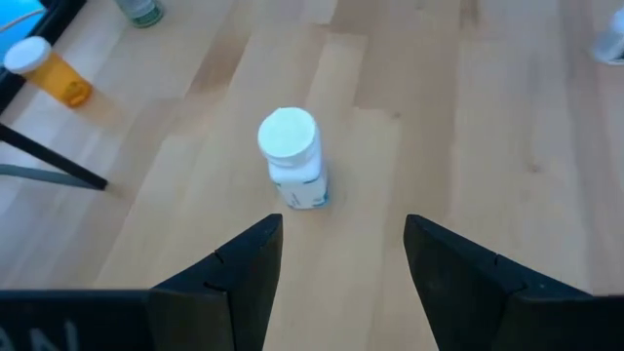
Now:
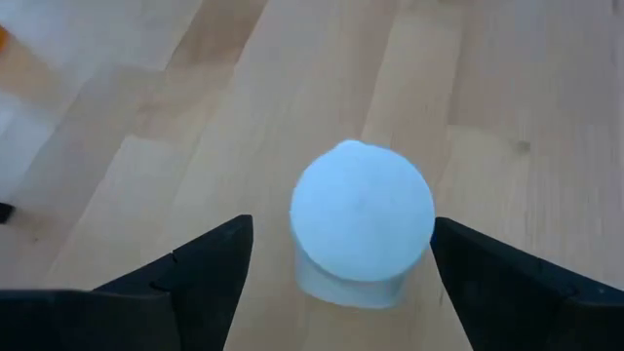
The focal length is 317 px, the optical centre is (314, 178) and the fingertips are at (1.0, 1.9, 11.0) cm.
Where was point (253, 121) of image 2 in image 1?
[239, 121]
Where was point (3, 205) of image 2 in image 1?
[102, 180]
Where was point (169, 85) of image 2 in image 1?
[187, 106]
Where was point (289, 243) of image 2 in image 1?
[272, 197]
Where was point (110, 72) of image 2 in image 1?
[152, 102]
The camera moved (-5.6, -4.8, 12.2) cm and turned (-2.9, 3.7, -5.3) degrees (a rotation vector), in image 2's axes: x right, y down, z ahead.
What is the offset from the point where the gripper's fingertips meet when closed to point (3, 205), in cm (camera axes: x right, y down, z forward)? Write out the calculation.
Match in image 1: (102, 180)
Lens distortion: small
Without the rotation = (102, 180) rotated by (2.9, -3.7, 5.3) degrees = (72, 142)
Shift in x = 72 − 3 = 69 px
Pixels from centre = 72 − 314 = -242 px
Depth = (focal length × move right − pixels from centre × move ahead) / shift = (317 × (-5.6) − (-242) × 12.2) / 69 = (-1775.2 − (-2952.4)) / 69 = 1177.2 / 69 = 17.1 cm
Right of the camera ≈ -17.0 cm
Down from the camera ≈ 1.5 cm
Offset = (right, down, depth) − fingertips = (-17.0, 1.5, 17.1) − (1.0, 1.9, 11.0) = (-18.0, -0.4, 6.1) cm
Between the fingers? no
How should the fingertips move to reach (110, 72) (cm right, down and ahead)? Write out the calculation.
Match in image 1: (152, 102)
Lens distortion: small, but the shift is too small to rely on once the turn is undone
Depth by eye ≈ 21.8 cm
Right of the camera ≈ -14.2 cm
Down from the camera ≈ -7.4 cm
Offset = (right, down, depth) − fingertips = (-14.2, -7.4, 21.8) − (1.0, 1.9, 11.0) = (-15.2, -9.3, 10.8) cm
Between the fingers? no
